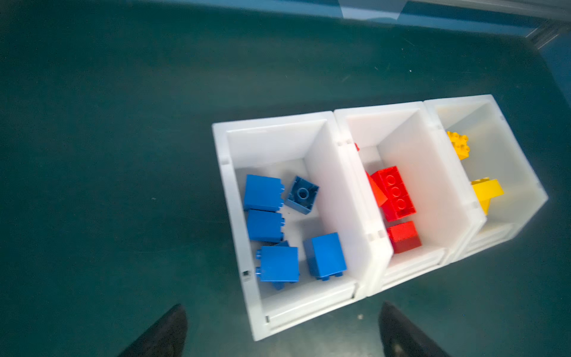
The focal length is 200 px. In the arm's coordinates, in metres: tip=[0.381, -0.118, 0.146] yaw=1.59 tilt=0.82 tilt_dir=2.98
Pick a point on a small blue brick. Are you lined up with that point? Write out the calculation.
Small blue brick: at (302, 195)
Where the gripper would land if it went straight down: (259, 283)
Gap right in the picture ≈ 0.052 m
Gap up in the picture ≈ 0.091 m
Picture right, in the arm's axes = (cos(yaw), sin(yaw)) = (cos(1.59), sin(1.59)) = (-0.019, 1.000)
Picture up, in the arm's axes = (-sin(yaw), cos(yaw)) = (-1.000, -0.019)
Move = gap right × picture right + gap up × picture up = 0.052 × (-0.019, 1.000) + 0.091 × (-1.000, -0.019) = (-0.092, 0.050) m
Target = tip + move = (0.381, -0.118) + (-0.092, 0.050) = (0.289, -0.068) m
Length of the move = √((-0.092)² + 0.050²) = 0.105 m
Lined up (within 0.02 m)? 0.105 ≥ 0.02, so no
